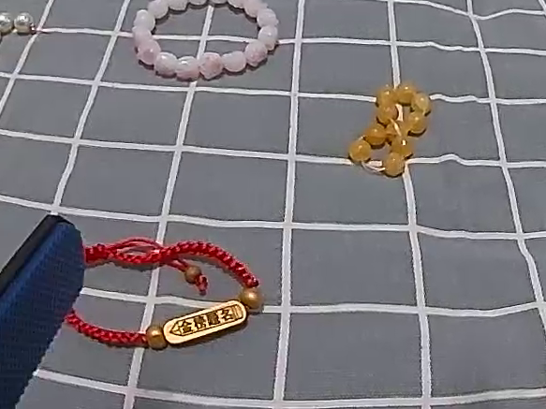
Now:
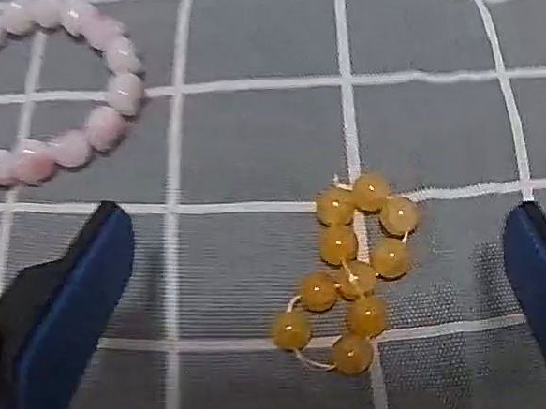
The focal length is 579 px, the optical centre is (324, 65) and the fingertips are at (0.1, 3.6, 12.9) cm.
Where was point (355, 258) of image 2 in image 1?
[395, 120]
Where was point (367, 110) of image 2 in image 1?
[405, 58]
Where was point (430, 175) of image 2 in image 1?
[437, 89]
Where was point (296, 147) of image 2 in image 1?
[365, 71]
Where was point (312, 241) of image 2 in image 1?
[372, 113]
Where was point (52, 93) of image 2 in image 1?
[219, 36]
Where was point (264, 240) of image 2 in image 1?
[345, 113]
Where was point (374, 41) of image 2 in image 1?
[410, 27]
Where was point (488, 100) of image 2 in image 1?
[473, 60]
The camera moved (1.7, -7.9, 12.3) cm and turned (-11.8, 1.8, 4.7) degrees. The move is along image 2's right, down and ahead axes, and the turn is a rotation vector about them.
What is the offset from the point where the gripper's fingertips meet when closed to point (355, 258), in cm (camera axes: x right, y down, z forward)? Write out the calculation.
Match in image 1: (395, 120)
Lens distortion: small
With the camera's turn undone = (395, 120) rotated by (11.8, -1.8, -4.7) degrees = (376, -5)
Parallax in y = -5 - 258 = -263 px
Pixels from centre = -5 - 65 = -70 px
Depth = (focal length × move down - pixels from centre × move ahead) / parallax = (579 × (-7.9) - (-70) × 12.3) / (-263) = (-4574.1 - (-861)) / (-263) = -3713.1 / (-263) = 14.1 cm
Right of the camera ≈ 0.8 cm
Down from the camera ≈ 4.9 cm
From the fingertips = (right, down, depth) - fingertips = (0.8, 4.9, 14.1) - (0.1, 3.6, 12.9) = (0.7, 1.3, 1.2) cm
Between the fingers? maybe
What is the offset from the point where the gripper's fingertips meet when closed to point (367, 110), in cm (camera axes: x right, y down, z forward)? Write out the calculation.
Match in image 1: (405, 58)
Lens distortion: small
With the camera's turn undone = (405, 58) rotated by (11.8, -1.8, -4.7) degrees = (382, -69)
Parallax in y = -69 - 110 = -179 px
Pixels from centre = -69 - 65 = -134 px
Depth = (focal length × move down - pixels from centre × move ahead) / parallax = (579 × (-7.9) - (-134) × 12.3) / (-179) = (-4574.1 - (-1648.2)) / (-179) = -2925.9 / (-179) = 16.3 cm
Right of the camera = (x - centre x) × depth / focal length = (367 - 324) × 16.3 / 579 = 1.2 cm
Down from the camera = (y - centre y) × depth / focal length = (110 - 65) × 16.3 / 579 = 1.3 cm
From the fingertips = (right, down, depth) - fingertips = (1.2, 1.3, 16.3) - (0.1, 3.6, 12.9) = (1.1, -2.3, 3.4) cm
Between the fingers? no
